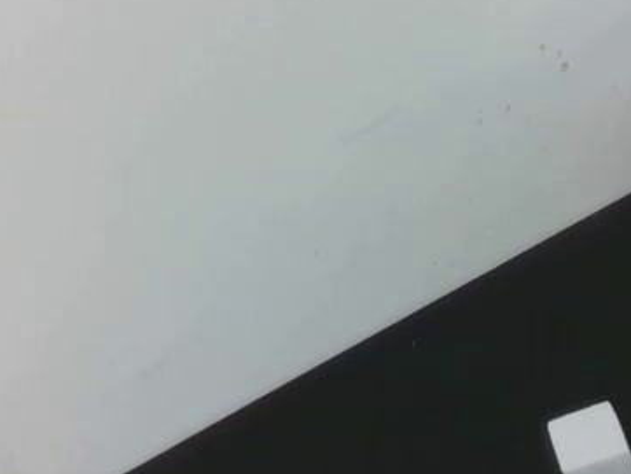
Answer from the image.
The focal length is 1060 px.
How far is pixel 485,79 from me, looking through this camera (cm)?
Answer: approximately 64.4 centimetres
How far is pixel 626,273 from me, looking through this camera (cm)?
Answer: approximately 65.5 centimetres
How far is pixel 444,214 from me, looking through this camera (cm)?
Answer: approximately 68.2 centimetres
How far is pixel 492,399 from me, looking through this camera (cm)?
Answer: approximately 61.5 centimetres
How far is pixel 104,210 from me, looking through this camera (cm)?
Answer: approximately 60.5 centimetres
